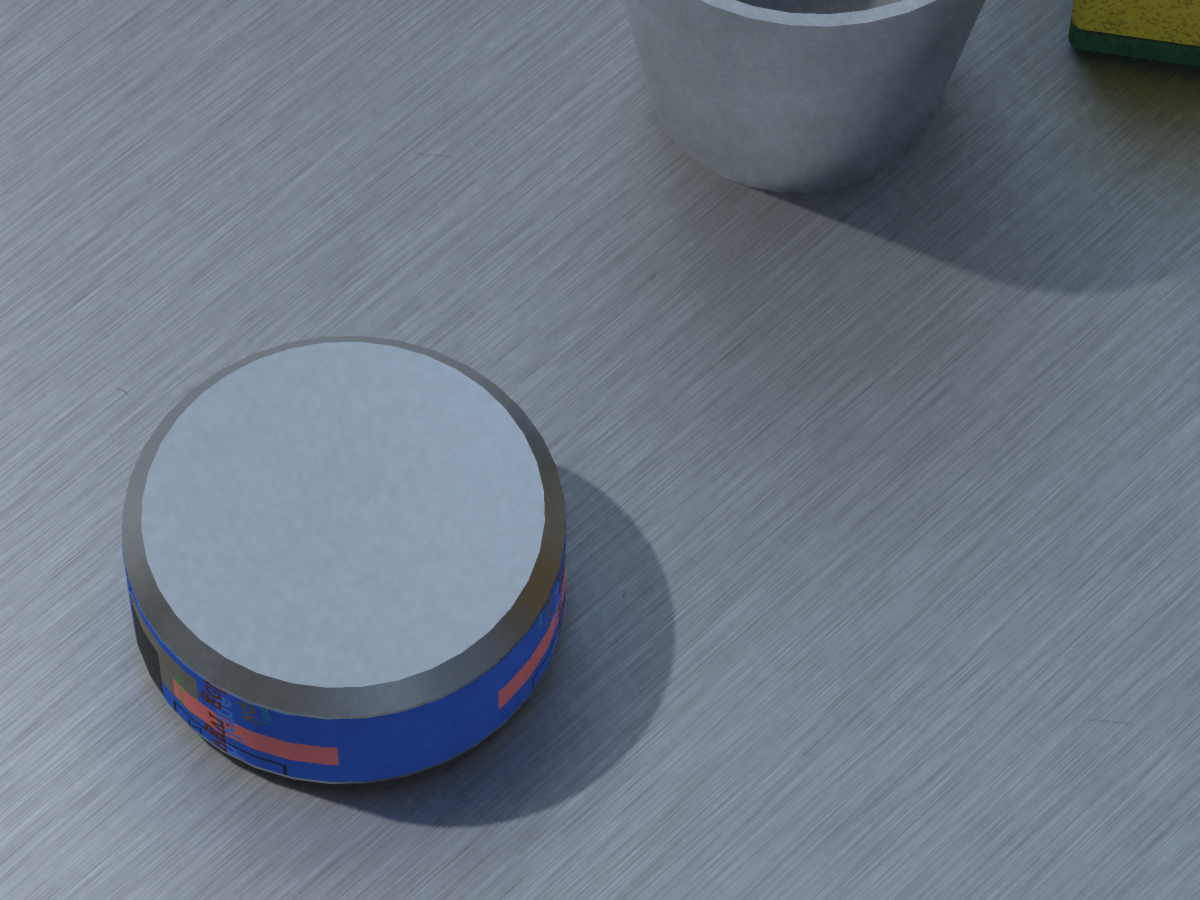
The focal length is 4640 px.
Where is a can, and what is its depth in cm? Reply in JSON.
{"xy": [345, 559], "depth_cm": 87.8}
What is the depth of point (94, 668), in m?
0.91
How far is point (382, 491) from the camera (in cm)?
88.6
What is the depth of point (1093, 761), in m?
0.90
